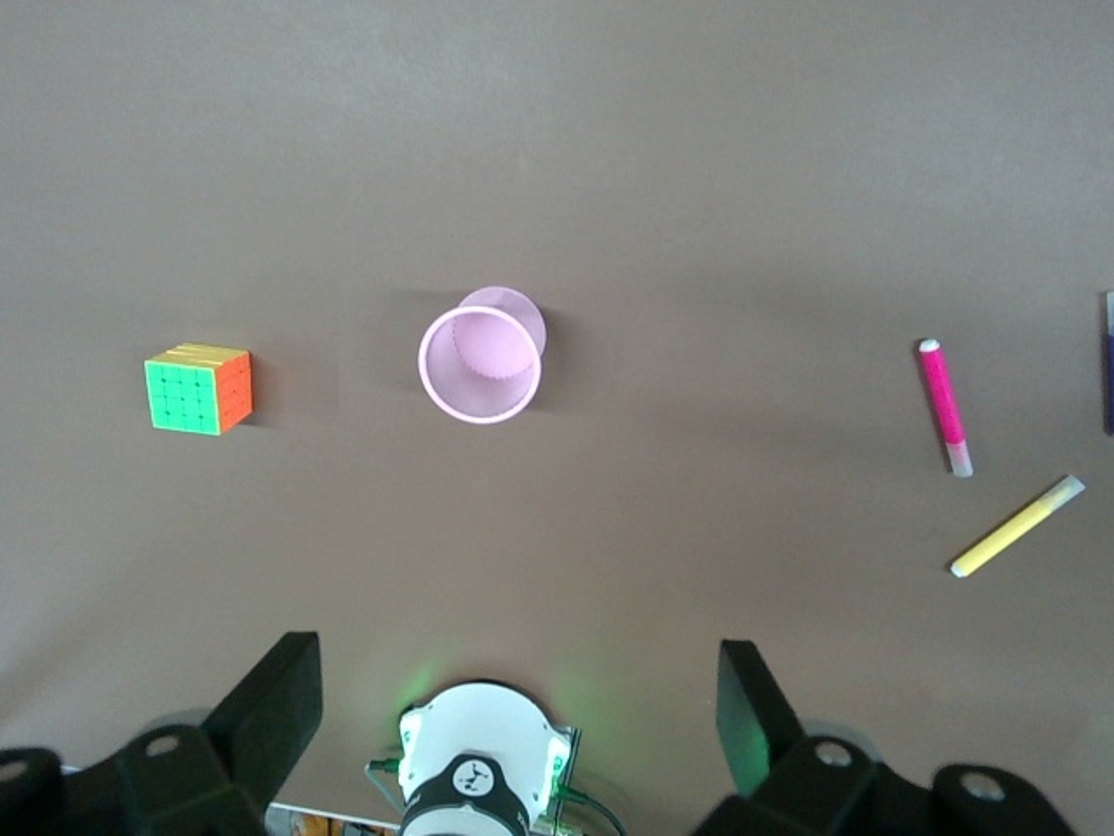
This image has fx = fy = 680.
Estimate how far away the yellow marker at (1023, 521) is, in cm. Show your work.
Physical size ≈ 13.3 cm
Edge pixels: (953, 574), (1078, 480)
Size in pixels = √((1078 − 953)² + (574 − 480)²) = 156 px
Distance from the camera = focal length × physical size / size in pixels = 680 × 13.3 / 156 = 58.0 cm
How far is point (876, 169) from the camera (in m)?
0.52
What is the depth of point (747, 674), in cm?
13.1
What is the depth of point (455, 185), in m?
0.55
